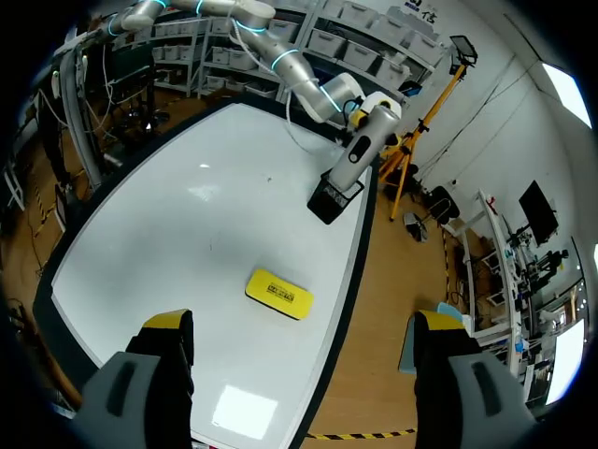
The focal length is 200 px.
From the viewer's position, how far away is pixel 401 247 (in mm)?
1644

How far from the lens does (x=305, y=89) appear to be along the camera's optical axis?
16.88 inches

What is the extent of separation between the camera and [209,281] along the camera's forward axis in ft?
0.992

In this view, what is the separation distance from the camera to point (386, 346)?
1.111 metres

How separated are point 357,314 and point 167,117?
2.620 metres

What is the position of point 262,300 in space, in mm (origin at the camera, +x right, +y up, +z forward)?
(-66, -113, 293)

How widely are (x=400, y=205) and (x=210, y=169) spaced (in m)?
2.022

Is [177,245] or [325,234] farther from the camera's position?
[325,234]

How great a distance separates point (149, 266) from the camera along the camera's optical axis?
0.888 feet

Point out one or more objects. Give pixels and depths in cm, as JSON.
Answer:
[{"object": "eraser", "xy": [278, 293], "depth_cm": 30.7}]

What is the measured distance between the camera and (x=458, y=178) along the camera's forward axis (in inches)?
80.64

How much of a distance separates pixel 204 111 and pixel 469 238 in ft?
11.723

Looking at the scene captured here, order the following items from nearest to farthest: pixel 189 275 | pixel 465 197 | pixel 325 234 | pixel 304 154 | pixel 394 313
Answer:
pixel 189 275 < pixel 325 234 < pixel 304 154 < pixel 394 313 < pixel 465 197

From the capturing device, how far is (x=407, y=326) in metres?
1.224

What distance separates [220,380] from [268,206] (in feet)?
1.166

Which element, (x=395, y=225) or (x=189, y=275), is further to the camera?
(x=395, y=225)

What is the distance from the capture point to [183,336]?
61 millimetres

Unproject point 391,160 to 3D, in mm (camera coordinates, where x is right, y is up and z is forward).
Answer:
(899, 707, 1807)
